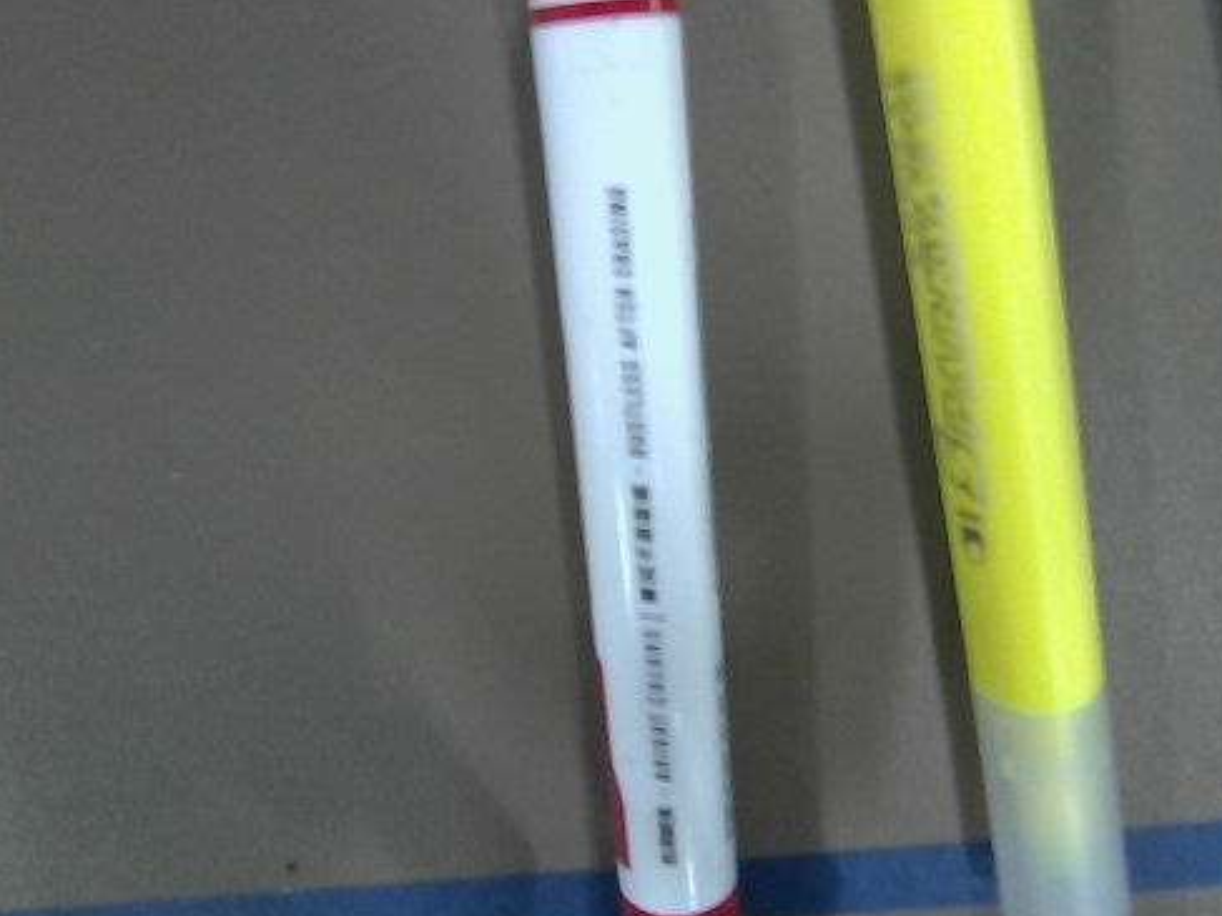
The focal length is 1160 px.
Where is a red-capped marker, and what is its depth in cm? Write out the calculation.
Position in the image: (605, 13)
Opposite edges: (578, 460), (706, 451)
Span in pixels = sqrt((706 - 578)^2 + (460 - 451)^2) = 128 px
Physical span: about 1.4 cm
Depth = focal length * physical span / span in pixels = 1160 * 1.4 / 128 = 12.7 cm
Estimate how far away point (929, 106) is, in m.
0.12
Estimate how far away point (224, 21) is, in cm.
13.2
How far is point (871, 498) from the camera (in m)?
0.14
